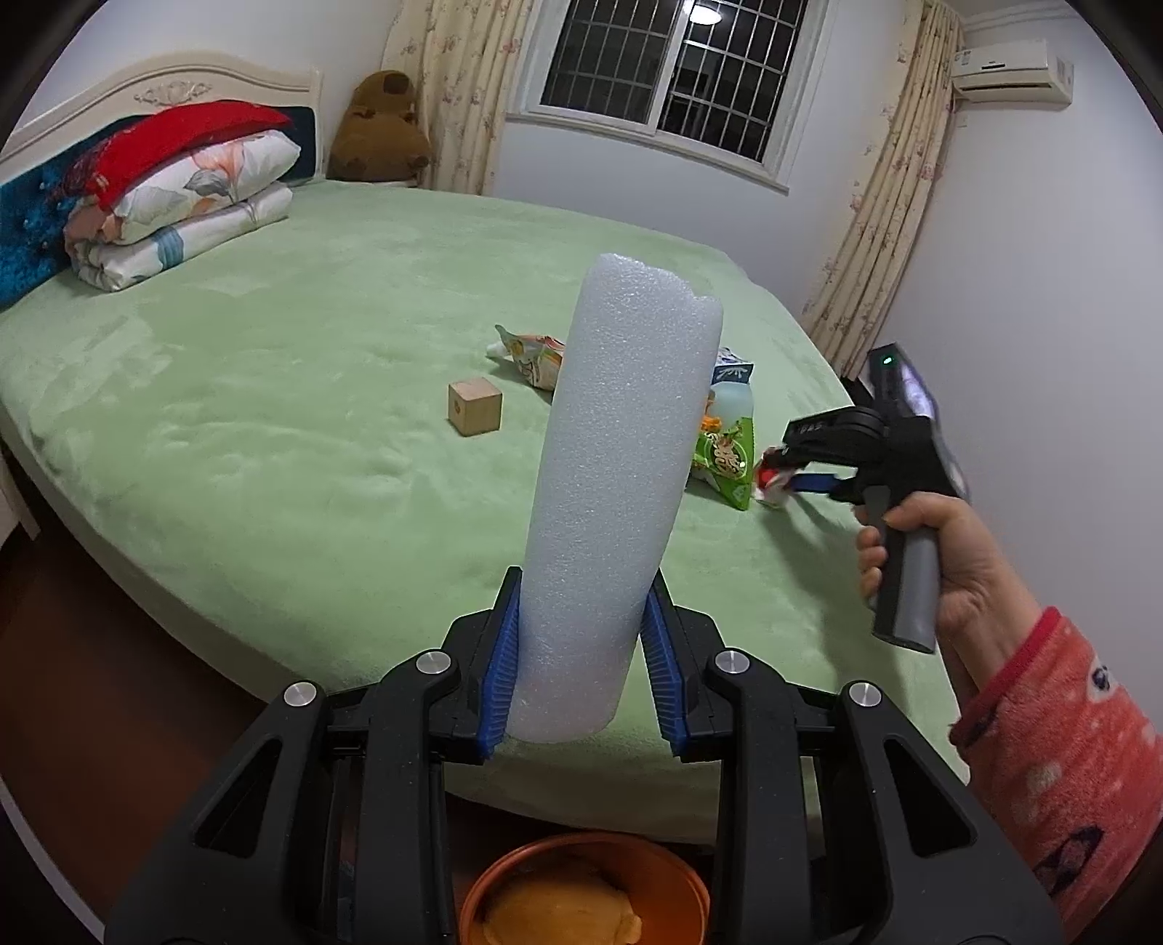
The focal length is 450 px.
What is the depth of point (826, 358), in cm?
214.9
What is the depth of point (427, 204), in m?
1.248
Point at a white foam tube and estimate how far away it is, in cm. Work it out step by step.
Pixel: (618, 480)
Edges: (534, 489), (674, 522)
Apparent size = √((674 - 534)² + (522 - 489)²) = 144 px
Actual size ≈ 3.1 cm
Depth = focal length × actual size / apparent size = 450 × 3.1 / 144 = 9.7 cm
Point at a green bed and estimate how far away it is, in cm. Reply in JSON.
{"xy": [291, 408], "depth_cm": 33.2}
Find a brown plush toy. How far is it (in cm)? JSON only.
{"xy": [382, 131], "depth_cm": 157.9}
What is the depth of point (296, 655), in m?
0.216
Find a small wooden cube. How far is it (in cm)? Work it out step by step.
Pixel: (475, 408)
Edges: (475, 377), (475, 435)
Apparent size = 435 - 377 = 58 px
Actual size ≈ 4.9 cm
Depth = focal length × actual size / apparent size = 450 × 4.9 / 58 = 38.0 cm
